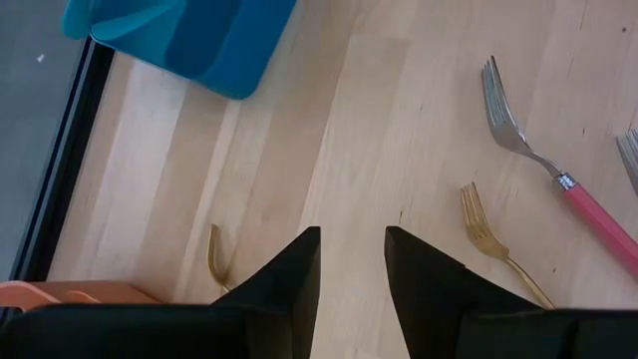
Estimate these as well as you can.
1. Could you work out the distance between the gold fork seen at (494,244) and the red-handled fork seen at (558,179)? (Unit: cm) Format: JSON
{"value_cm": 5.6}
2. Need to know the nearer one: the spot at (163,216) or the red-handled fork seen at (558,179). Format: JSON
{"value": "red-handled fork seen at (558,179)"}
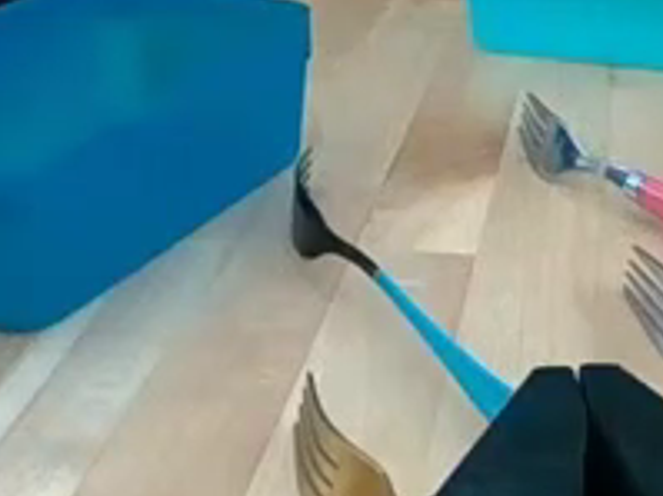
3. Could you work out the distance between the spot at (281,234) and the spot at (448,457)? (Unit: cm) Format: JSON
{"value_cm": 14.8}
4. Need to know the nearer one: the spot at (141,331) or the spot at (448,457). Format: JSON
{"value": "spot at (448,457)"}
